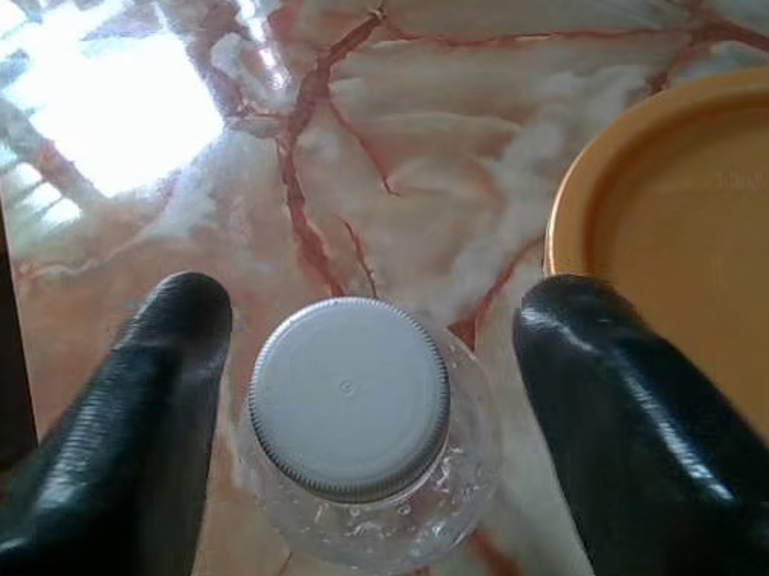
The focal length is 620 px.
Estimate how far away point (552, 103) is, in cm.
26.1
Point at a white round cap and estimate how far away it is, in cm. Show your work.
Pixel: (349, 385)
Endpoints: (348, 297), (348, 500)
Size in the image = 500 - 297 = 203 px
Actual size: about 2.8 cm
Depth = focal length * actual size / size in the image = 620 * 2.8 / 203 = 8.6 cm
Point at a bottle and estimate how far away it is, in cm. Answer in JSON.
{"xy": [369, 428], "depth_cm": 8.3}
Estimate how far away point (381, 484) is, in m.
0.080
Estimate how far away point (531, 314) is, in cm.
10.1
